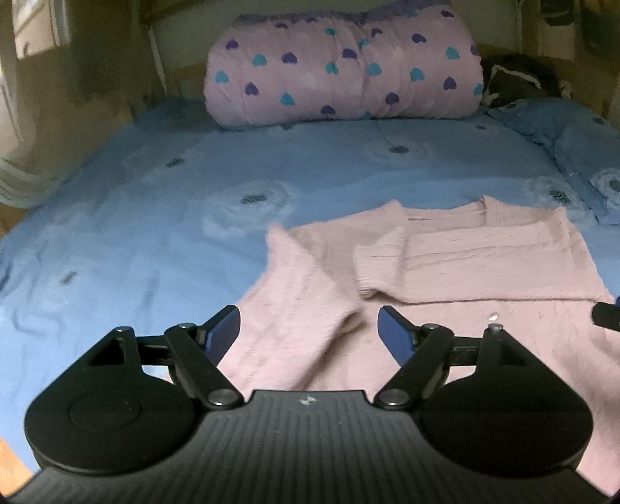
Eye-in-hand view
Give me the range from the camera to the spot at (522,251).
31.0 cm
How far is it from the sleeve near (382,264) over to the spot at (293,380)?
15.0 cm
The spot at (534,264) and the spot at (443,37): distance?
69.5 cm
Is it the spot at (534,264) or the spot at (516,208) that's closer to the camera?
The spot at (534,264)
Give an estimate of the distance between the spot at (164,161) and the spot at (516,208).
85.7 cm
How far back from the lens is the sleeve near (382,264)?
29.9 cm
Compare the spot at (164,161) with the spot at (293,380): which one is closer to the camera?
The spot at (293,380)
